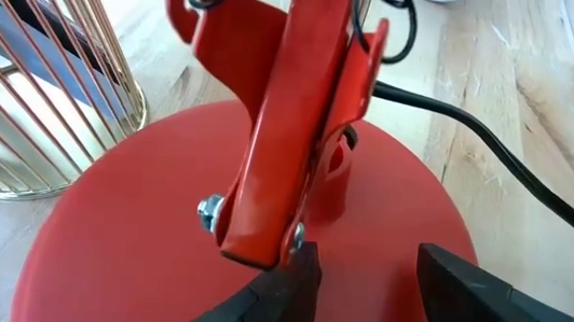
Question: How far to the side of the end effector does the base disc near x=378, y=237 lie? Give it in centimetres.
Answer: 0.4 cm right

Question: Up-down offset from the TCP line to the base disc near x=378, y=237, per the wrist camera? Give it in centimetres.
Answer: 0.1 cm up

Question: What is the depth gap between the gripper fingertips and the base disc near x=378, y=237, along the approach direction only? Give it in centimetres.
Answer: about 1.2 cm

